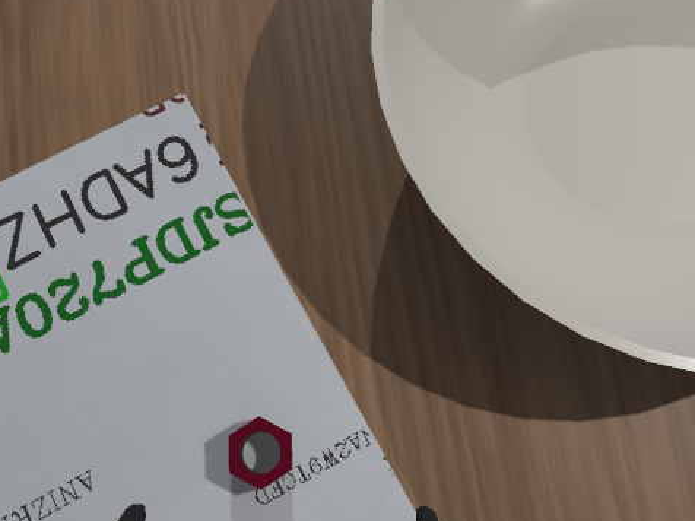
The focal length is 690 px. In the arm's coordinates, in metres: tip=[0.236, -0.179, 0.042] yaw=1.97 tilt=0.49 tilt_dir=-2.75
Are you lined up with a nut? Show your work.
Nut: pixel (238, 457)
Where the gripper would land: (291, 499)
Offset right in the image ≈ -0.014 m
Offset up in the image ≈ 0.010 m
Image right, in the arm's axes = (cos(yaw), sin(yaw)) = (cos(1.97), sin(1.97)) = (-0.389, 0.921)
Image up, in the arm's axes = (-sin(yaw), cos(yaw)) = (-0.921, -0.389)
Move = offset right * image right + offset up * image up = -0.014 * (-0.389, 0.921) + 0.010 * (-0.921, -0.389) = (-0.004, -0.017) m
Goal = tip + move = (0.236, -0.179) + (-0.004, -0.017) = (0.232, -0.196) m
Distance to move = sqrt((-0.004)^2 + (-0.017)^2) = 0.017 m
Lined up (within 0.02 m)? 0.017 < 0.02, so yes
